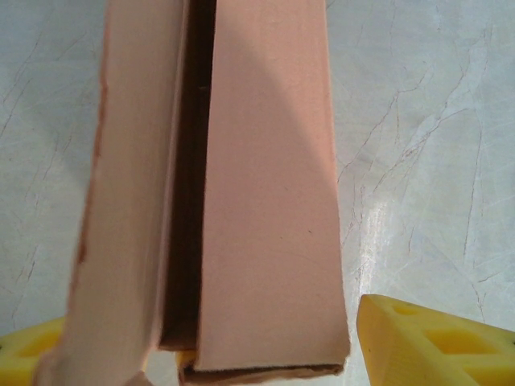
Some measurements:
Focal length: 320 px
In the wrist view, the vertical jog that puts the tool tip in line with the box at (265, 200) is 3.7 cm up.
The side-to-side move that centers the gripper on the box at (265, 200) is 0.2 cm right.
